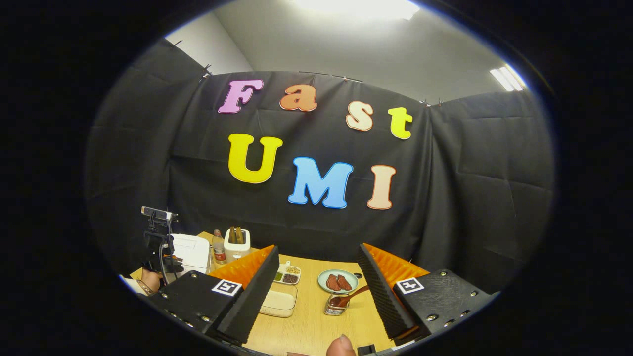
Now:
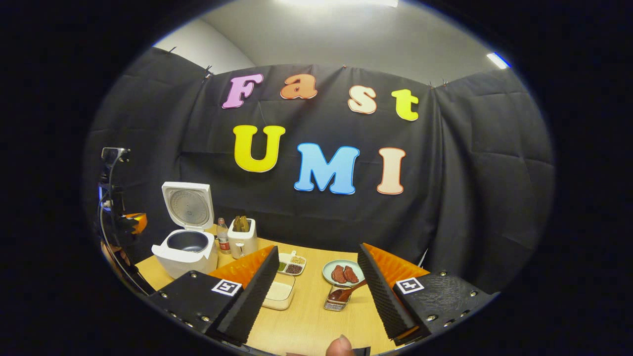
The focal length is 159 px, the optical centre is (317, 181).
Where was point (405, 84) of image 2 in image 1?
[402, 101]
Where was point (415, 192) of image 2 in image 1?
[402, 207]
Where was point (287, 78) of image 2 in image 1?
[288, 88]
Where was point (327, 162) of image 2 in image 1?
[322, 177]
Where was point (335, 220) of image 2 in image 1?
[326, 232]
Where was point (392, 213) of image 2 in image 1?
[380, 226]
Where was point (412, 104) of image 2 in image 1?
[406, 122]
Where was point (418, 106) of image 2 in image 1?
[412, 125]
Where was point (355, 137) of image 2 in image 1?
[350, 153]
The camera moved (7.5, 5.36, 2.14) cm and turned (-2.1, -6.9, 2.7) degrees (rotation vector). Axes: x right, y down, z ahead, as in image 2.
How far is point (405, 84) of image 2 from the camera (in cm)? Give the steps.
In image 1: (402, 101)
Lens distortion: too large to triangulate
Depth by eye: about 81.5 cm
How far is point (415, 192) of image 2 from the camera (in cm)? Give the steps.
In image 1: (402, 207)
Lens distortion: too large to triangulate
Depth by eye: about 82.3 cm
